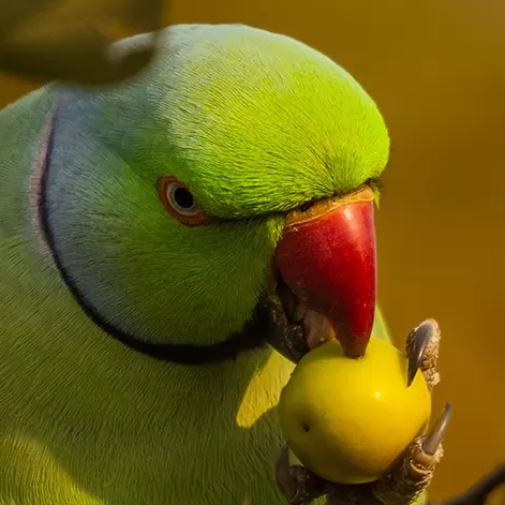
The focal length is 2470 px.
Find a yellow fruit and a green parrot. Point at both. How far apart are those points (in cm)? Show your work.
Yellow fruit: pixel (353, 411), depth ≈ 32.6 cm
Green parrot: pixel (171, 422), depth ≈ 39.8 cm
Gap in the image plane ≈ 2.4 cm
Depth gap = 39.8 − 32.6 = 7.2 cm
Total distance = √(gap in the image plane² + depth gap²) = √(2.4² + 7.2²) = 7.6 cm
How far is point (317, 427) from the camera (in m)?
0.328
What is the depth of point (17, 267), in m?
0.404
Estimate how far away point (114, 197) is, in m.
0.399
